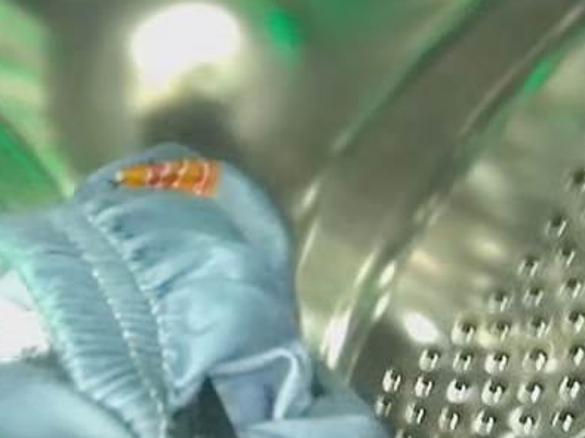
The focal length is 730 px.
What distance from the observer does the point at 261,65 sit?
28.7 centimetres

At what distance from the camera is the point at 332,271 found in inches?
12.29

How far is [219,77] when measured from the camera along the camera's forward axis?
0.288 metres

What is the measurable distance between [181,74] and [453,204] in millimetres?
123

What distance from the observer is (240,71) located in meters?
0.288

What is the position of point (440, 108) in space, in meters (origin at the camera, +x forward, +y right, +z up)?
(0.296, 0.056, 0.042)

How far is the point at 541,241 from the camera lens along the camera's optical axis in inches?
12.73

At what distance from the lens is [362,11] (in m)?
0.282

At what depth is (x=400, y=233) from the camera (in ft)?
1.027

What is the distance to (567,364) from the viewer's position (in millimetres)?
348

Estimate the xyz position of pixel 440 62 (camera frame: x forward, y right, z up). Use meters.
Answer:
(0.289, 0.054, 0.058)

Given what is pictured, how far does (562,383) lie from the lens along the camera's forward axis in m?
0.353

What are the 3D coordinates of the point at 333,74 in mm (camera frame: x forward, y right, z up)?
(288, 15, 55)
